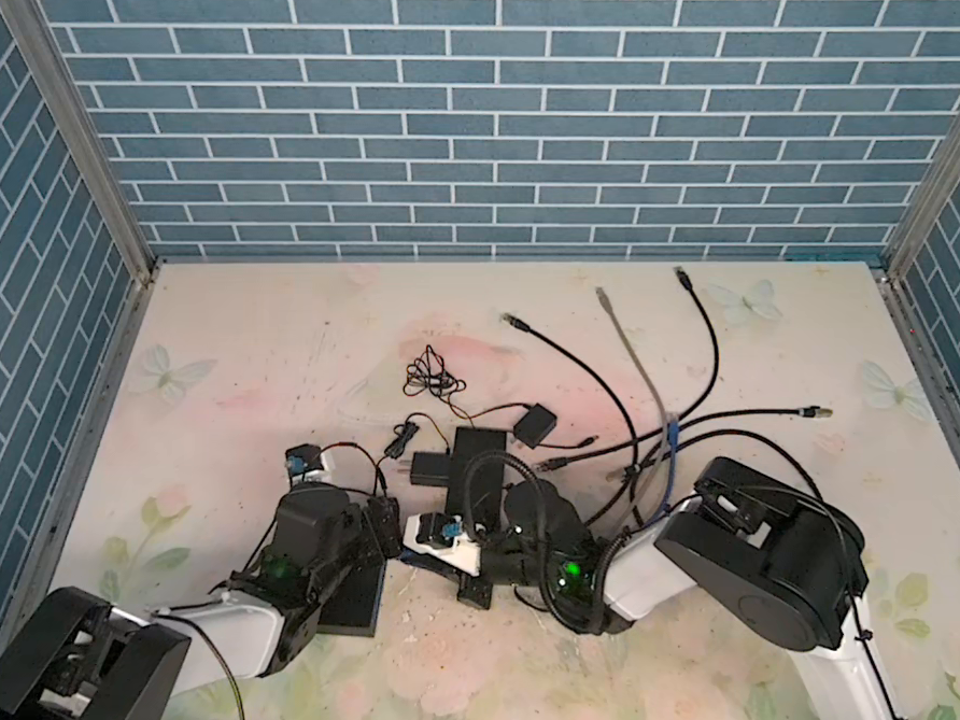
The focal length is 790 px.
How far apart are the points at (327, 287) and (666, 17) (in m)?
0.614
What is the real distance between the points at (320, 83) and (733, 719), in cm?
89.9
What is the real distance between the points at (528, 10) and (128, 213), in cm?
66.0
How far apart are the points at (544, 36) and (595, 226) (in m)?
0.339
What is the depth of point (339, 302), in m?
1.206
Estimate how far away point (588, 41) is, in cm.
99.1
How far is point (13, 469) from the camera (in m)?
0.946
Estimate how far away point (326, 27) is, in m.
0.980
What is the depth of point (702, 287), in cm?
122.6
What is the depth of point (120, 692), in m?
0.450
